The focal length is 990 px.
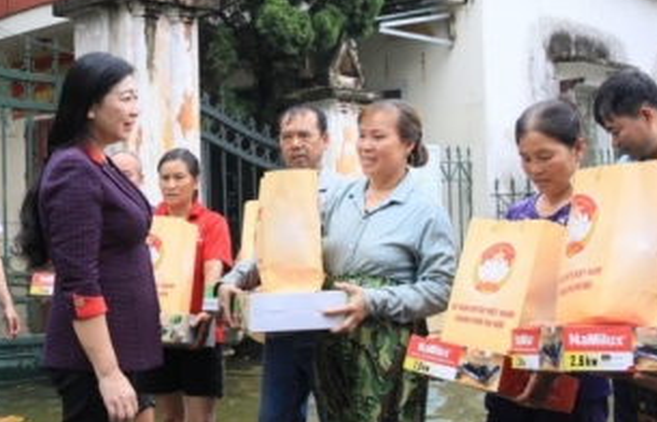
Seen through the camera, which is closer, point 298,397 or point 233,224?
point 298,397

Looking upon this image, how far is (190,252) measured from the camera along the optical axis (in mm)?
4160

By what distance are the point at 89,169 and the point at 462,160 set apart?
360 inches

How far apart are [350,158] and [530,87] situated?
4726mm

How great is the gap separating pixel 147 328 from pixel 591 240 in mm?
1343

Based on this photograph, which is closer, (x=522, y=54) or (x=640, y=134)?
(x=640, y=134)

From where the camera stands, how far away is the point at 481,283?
273cm

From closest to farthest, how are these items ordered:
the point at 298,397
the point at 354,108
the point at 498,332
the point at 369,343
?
the point at 498,332, the point at 369,343, the point at 298,397, the point at 354,108

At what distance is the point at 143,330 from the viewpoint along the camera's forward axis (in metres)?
2.99

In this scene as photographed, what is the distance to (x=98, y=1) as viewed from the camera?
6.74 metres

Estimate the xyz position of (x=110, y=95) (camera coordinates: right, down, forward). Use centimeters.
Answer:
(-64, -34, 286)

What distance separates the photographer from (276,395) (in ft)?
13.2

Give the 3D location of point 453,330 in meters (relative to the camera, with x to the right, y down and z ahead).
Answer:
(0.33, 0.32, 2.73)

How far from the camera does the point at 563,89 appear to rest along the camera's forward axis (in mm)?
13291

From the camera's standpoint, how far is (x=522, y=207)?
11.2ft

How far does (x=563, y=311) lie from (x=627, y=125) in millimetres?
1149

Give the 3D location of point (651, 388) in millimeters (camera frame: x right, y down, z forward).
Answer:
(725, 400, 2338)

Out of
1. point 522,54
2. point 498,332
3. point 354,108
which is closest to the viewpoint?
point 498,332

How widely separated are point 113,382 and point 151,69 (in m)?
4.37

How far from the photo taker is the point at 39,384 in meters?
7.08

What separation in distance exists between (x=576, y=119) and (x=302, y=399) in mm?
1681

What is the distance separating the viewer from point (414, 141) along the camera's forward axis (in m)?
3.28

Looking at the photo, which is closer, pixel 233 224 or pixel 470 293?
pixel 470 293
